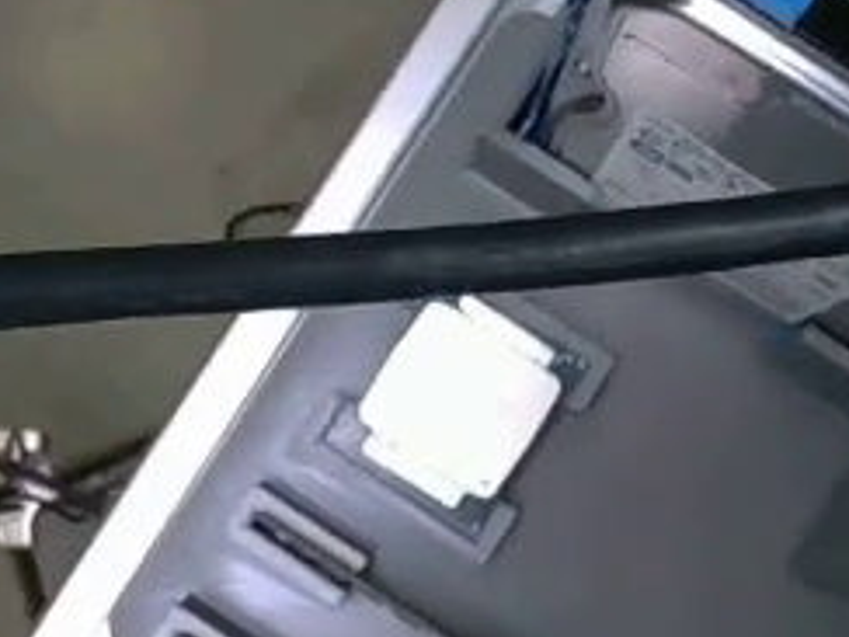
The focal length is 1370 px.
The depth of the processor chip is 35.5 centimetres.
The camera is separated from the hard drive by 24.4 centimetres.
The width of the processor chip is 4.2 centimetres.
